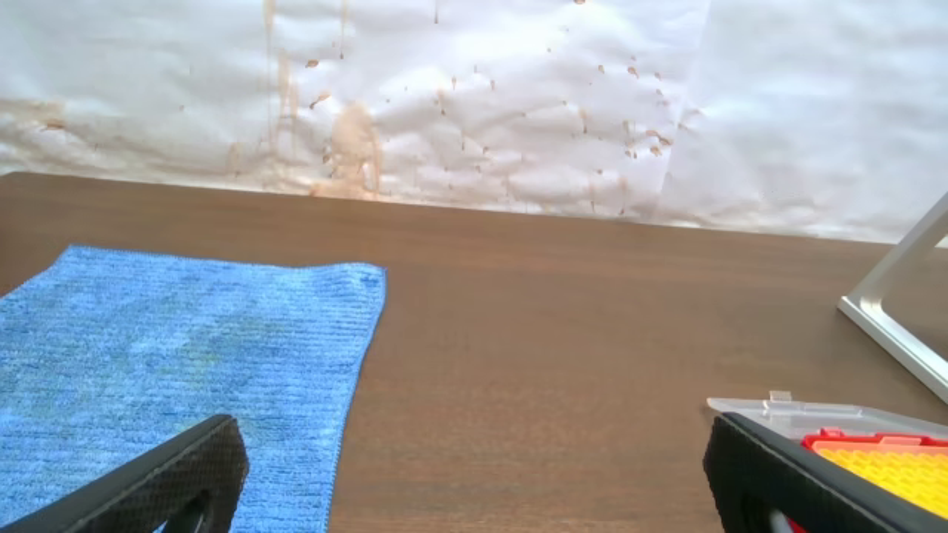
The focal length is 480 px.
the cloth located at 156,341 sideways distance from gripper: left by 24 cm
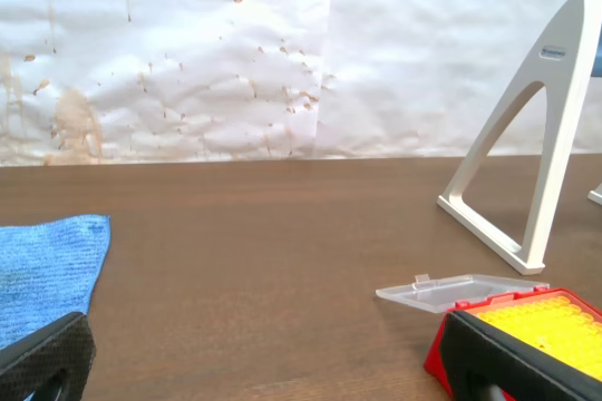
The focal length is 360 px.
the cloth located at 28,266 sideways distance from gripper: left by 24 cm
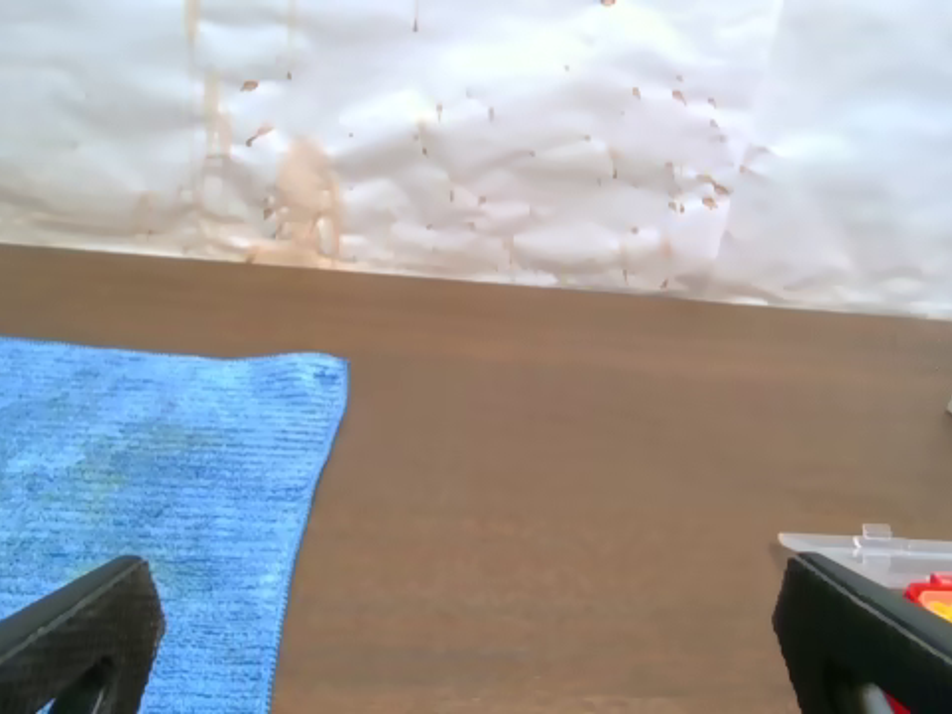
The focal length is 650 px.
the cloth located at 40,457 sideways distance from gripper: left by 24 cm
